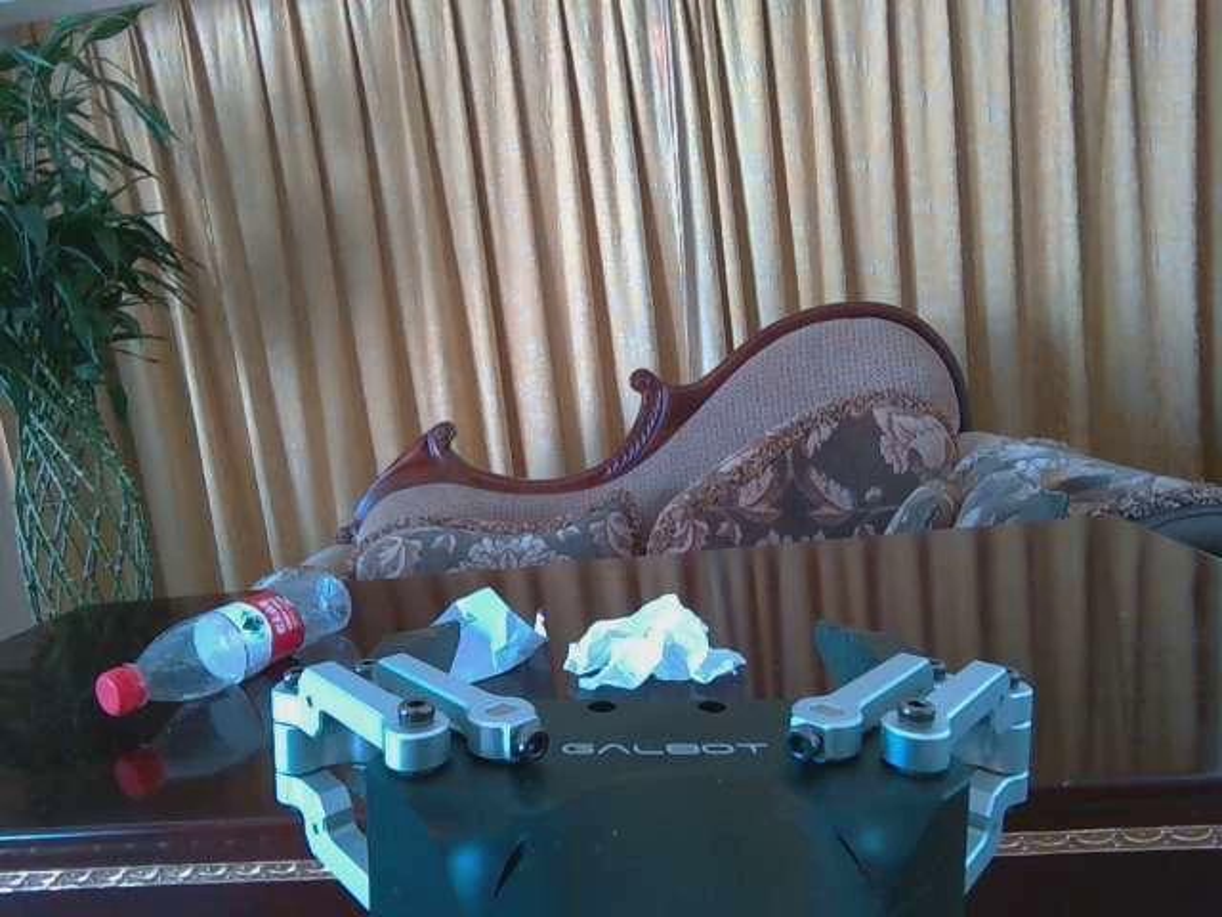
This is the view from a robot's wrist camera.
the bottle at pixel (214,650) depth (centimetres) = 57
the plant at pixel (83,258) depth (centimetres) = 187
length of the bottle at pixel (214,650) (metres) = 0.21
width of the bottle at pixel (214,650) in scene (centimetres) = 6
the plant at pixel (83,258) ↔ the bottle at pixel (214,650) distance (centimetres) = 177
